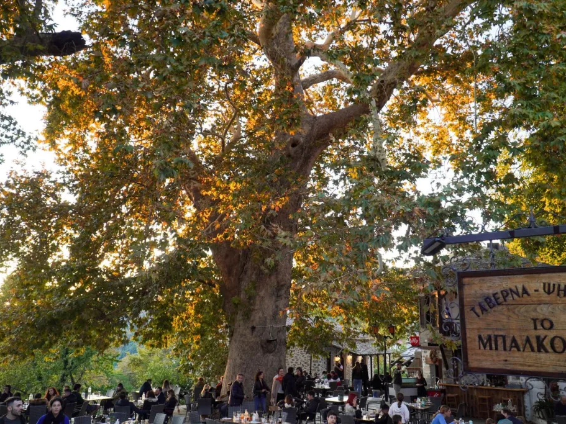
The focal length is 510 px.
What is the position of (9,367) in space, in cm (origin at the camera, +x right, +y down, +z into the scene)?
(-1630, 924, 3024)

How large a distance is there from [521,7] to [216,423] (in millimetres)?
9984

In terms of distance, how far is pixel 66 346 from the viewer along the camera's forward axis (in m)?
16.0

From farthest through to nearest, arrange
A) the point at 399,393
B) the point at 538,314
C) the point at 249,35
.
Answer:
the point at 249,35 → the point at 399,393 → the point at 538,314

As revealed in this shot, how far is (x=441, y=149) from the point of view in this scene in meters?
15.6

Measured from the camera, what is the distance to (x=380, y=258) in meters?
11.2

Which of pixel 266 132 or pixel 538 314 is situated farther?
pixel 266 132

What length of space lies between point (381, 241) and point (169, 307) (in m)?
8.20

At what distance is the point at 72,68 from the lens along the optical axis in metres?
10.6

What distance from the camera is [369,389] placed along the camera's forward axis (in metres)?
23.5

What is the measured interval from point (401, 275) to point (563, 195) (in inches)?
227

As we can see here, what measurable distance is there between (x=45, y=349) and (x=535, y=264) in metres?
12.1

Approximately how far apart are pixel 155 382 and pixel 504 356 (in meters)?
39.8

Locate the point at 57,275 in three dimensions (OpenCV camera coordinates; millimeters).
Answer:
(-5867, 1648, 13241)

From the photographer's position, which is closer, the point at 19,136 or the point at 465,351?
the point at 465,351

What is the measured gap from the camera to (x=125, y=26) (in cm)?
960

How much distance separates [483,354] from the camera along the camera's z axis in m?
3.87

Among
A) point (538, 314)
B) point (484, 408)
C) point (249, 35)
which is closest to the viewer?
point (538, 314)

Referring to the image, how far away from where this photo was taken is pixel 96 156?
40.9 ft

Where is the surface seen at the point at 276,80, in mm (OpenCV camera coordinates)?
(-167, -3500, 13624)

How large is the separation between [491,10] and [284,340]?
9951mm

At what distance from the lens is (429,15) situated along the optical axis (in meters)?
11.5

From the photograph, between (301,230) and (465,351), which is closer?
(465,351)
